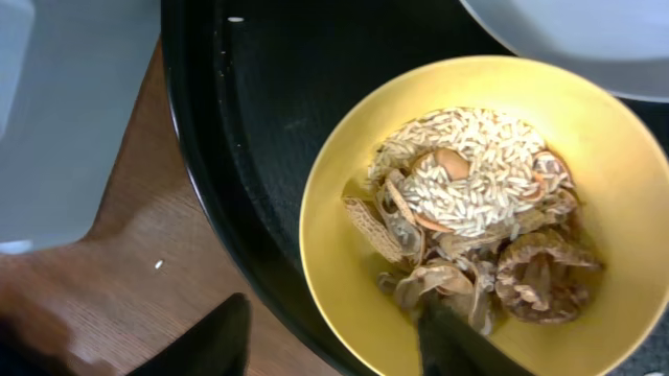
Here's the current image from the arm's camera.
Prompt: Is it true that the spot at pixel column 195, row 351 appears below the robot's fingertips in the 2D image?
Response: yes

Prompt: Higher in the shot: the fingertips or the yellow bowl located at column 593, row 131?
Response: the yellow bowl located at column 593, row 131

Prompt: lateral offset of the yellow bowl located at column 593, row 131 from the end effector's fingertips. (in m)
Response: 0.087 to the right

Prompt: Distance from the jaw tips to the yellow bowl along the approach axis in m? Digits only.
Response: 0.038

